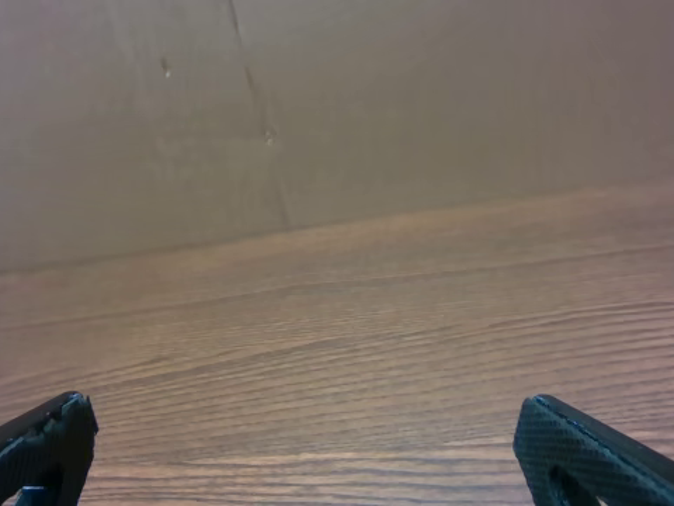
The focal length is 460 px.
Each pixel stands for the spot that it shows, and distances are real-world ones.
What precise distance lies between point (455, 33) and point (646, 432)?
432mm

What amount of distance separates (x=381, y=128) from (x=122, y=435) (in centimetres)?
43.9

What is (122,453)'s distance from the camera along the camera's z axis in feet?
1.082

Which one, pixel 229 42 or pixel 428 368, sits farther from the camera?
pixel 229 42

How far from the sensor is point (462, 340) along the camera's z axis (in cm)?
38.3

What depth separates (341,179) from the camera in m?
0.609

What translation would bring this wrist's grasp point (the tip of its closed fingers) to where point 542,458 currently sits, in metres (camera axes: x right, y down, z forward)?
(0.046, 0.005, -0.006)

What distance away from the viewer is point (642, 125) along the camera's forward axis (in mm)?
572

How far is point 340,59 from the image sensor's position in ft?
1.762

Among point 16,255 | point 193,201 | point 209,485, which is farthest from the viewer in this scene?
point 16,255

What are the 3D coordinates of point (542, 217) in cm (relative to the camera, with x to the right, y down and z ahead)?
(24.0, -4.2, 55.1)

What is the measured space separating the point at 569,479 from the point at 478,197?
56.7cm

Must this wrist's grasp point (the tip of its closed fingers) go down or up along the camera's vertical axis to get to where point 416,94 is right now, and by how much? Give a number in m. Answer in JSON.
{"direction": "up", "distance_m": 0.225}

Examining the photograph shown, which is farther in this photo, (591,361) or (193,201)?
(193,201)

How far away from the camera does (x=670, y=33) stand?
1.721 ft

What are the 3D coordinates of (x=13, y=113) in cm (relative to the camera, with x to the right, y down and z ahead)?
(-42.8, -18.5, 56.7)

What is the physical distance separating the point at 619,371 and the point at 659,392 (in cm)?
2.6

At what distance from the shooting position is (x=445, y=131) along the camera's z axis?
0.577 metres

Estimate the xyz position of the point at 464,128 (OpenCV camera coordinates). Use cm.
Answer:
(15.6, -15.4, 57.4)

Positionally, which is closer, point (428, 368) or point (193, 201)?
point (428, 368)

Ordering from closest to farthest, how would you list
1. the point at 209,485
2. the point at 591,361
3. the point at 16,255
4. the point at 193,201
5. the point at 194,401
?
the point at 209,485 < the point at 591,361 < the point at 194,401 < the point at 193,201 < the point at 16,255

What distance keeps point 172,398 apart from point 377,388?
0.567 feet

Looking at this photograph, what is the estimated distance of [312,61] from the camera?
1.764ft

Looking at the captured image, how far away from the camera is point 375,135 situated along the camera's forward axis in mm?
580

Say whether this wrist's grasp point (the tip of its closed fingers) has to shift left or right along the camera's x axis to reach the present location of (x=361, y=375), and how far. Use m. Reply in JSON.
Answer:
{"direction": "right", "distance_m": 0.026}

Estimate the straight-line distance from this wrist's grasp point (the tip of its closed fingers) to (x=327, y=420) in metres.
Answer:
0.250

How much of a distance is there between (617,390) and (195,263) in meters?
0.482
